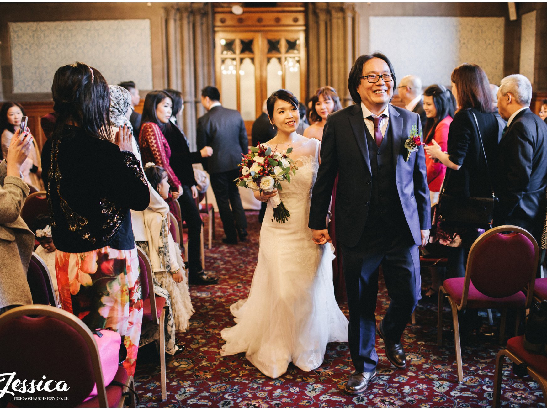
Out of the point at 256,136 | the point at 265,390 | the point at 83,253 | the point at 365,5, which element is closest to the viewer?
the point at 83,253

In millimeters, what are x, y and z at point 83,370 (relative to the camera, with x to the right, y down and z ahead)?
(-638, 558, 1621)

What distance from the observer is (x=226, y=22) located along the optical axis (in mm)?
9779

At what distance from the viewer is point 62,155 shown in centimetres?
198

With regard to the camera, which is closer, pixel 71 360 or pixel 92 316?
pixel 71 360

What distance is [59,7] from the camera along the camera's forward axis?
965cm

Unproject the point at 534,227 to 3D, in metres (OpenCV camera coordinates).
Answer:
(1.85, 0.16, 3.33)

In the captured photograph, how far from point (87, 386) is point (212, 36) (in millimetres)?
9153

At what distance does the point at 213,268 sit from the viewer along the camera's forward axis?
5137 millimetres

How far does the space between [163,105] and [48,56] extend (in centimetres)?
701

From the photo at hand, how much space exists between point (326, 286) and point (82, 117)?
6.27ft

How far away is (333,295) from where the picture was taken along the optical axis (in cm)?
326

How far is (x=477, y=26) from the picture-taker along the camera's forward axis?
9331 mm

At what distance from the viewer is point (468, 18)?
368 inches

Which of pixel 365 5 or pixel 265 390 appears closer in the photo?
pixel 265 390

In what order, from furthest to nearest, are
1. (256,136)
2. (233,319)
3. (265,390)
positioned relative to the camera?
(256,136)
(233,319)
(265,390)

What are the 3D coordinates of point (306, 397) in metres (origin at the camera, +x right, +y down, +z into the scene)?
(0.18, 1.05, 2.59)

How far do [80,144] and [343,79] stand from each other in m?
7.95

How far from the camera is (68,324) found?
1.55 meters

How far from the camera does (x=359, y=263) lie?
2.59 metres

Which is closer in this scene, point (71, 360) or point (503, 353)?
point (71, 360)

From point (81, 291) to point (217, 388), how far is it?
1058 mm

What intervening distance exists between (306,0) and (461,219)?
740cm
